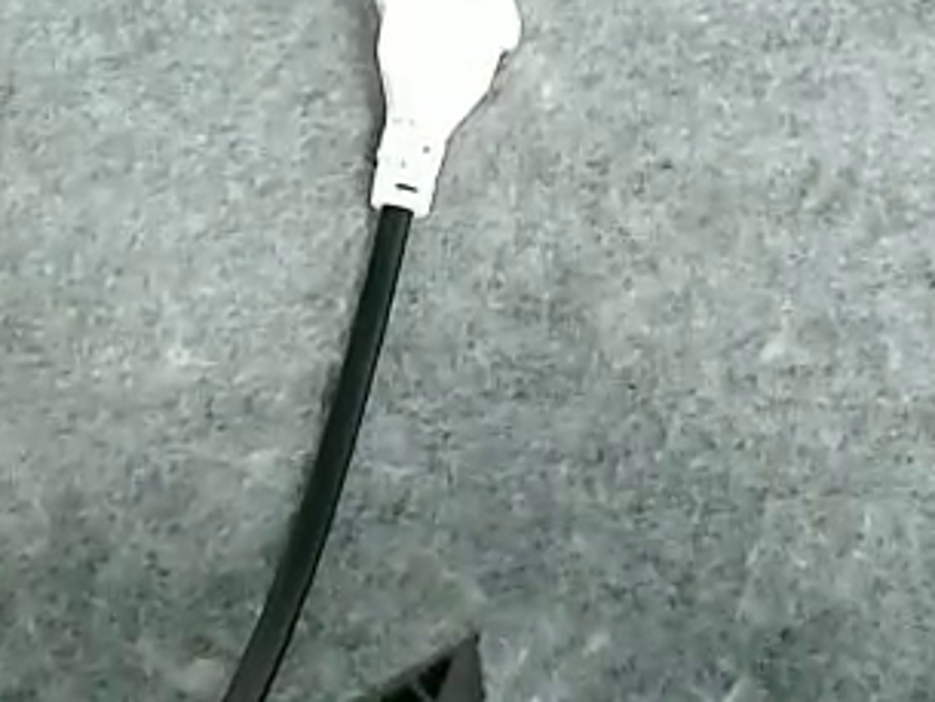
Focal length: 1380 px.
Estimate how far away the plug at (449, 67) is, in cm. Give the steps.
Real size: about 1.9 cm
Opposite edges: (380, 66), (496, 68)
Size in pixels = sqrt((496 - 380)^2 + (68 - 66)^2) = 116 px
Distance from the camera = focal length * real size / size in pixels = 1380 * 1.9 / 116 = 22.6 cm
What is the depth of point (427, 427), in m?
0.221
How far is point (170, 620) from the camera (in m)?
0.214
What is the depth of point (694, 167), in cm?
23.0
